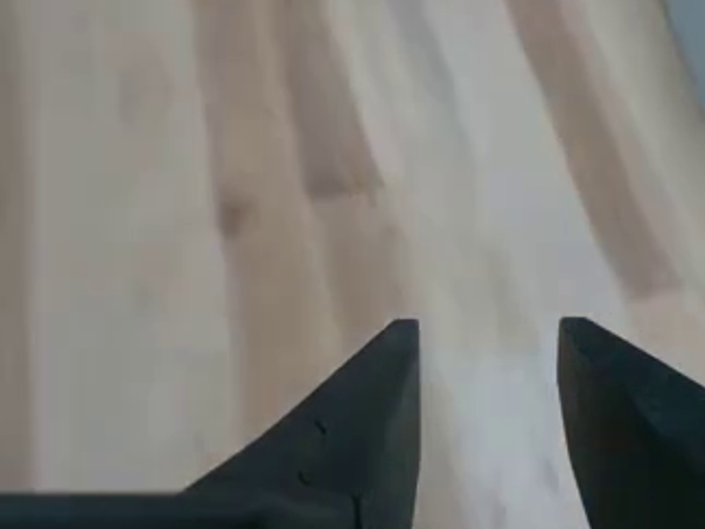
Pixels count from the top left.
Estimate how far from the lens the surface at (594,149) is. About 34.9 centimeters.
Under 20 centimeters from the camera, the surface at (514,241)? Nope.
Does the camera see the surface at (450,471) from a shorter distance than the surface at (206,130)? Yep.
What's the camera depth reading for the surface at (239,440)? About 30.7 centimeters.
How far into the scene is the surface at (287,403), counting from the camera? About 31.2 centimeters.
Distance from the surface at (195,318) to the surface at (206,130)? About 10.0 centimeters.
